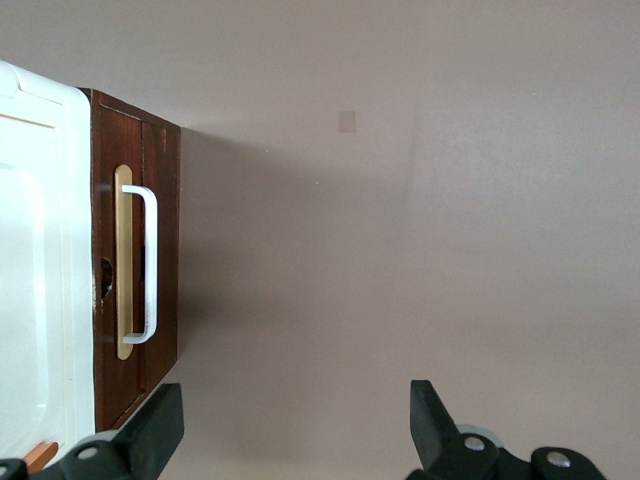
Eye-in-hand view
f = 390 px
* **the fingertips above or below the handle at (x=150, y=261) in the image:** Below.
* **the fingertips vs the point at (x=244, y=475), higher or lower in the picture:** Higher.
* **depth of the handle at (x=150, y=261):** 0.45 metres.
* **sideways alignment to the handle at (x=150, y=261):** Left by 0.19 metres.
